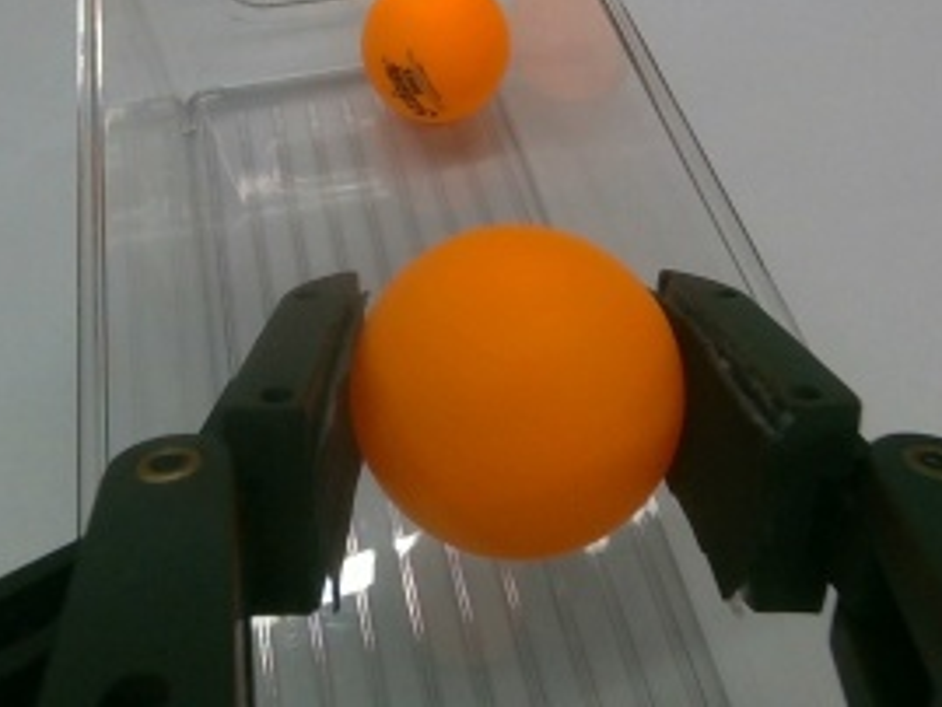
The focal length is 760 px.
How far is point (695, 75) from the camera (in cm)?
23.7
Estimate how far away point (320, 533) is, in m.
0.076
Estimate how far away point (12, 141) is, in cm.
22.3
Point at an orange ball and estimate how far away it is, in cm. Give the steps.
Location: (435, 40)
Endpoints: (362, 45), (509, 45)
Size in pixels = 509 - 362 = 147 px
Real size: about 3.9 cm
Depth = focal length * real size / size in pixels = 760 * 3.9 / 147 = 20.2 cm
